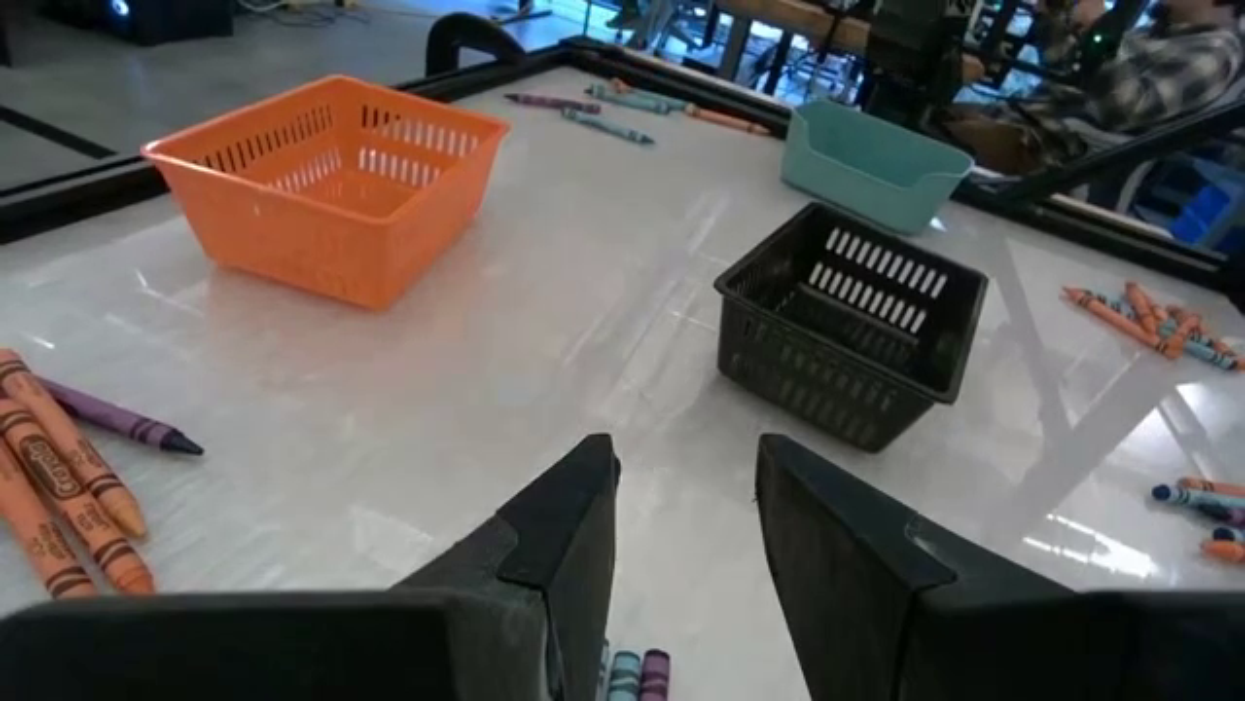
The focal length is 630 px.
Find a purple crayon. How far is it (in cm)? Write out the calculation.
Position in the image: (84, 407)
Edges: (48, 393), (203, 452)
Size in the image = √((203 - 48)² + (452 - 393)²) = 166 px
Actual size ≈ 5.8 cm
Depth = focal length · actual size / size in the image = 630 · 5.8 / 166 = 22.0 cm
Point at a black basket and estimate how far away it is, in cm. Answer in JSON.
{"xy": [849, 308], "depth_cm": 39.8}
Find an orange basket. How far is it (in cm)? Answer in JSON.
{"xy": [325, 182], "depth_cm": 38.5}
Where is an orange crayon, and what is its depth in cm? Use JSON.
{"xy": [20, 382], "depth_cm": 20.7}
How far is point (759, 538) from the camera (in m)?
0.245
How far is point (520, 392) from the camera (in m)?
0.283
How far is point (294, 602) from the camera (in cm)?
3.6
